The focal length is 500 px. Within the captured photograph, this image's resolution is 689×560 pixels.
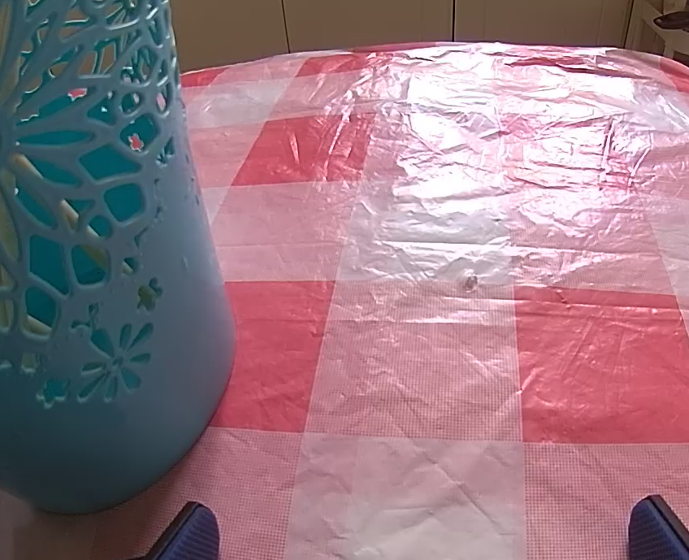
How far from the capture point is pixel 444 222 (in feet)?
0.559

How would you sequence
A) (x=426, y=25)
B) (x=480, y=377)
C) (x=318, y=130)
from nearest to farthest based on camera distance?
(x=480, y=377) → (x=318, y=130) → (x=426, y=25)

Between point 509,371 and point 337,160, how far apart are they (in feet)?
0.390

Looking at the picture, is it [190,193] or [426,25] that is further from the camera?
[426,25]

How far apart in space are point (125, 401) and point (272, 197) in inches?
4.47

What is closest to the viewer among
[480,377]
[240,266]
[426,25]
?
[480,377]

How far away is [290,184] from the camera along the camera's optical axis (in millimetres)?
199

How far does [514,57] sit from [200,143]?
0.591 ft

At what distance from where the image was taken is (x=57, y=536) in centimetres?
10.9

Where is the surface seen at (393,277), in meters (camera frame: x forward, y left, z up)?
(0.155, -0.015, 0.001)

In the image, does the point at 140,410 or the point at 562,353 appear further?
the point at 562,353

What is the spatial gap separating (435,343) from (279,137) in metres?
0.137

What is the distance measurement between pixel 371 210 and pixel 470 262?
0.043m

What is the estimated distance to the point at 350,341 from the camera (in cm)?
14.0

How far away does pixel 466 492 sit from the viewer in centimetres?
10.5

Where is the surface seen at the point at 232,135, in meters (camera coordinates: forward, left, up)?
(0.238, 0.056, 0.073)

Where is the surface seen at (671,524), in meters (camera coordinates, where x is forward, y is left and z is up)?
(0.073, -0.063, -0.046)

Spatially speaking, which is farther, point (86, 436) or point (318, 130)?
point (318, 130)

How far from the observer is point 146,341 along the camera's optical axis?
0.324ft

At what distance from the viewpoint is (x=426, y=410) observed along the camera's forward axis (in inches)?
4.80

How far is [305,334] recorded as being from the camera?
14.4 cm

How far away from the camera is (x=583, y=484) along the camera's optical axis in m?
0.101

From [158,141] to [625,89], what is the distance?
24.5 centimetres
